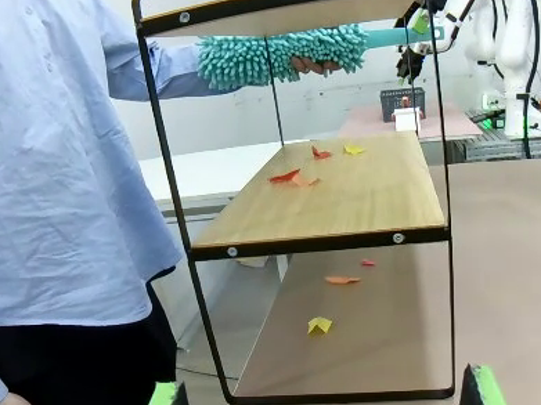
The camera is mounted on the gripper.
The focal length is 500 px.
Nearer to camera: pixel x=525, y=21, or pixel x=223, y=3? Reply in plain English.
Measured from the camera, the closer of pixel x=525, y=21 and pixel x=223, y=3 is pixel x=223, y=3.

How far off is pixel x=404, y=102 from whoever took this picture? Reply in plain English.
Looking through the camera, pixel x=404, y=102 is about 220 centimeters away.

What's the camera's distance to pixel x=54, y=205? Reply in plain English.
Pixel x=54, y=205 sits 54 centimeters from the camera.

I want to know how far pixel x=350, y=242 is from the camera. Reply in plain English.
The image puts pixel x=350, y=242 at a depth of 36 centimeters.

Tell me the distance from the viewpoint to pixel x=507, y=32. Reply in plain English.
From the lens, pixel x=507, y=32 is about 176 centimeters away.

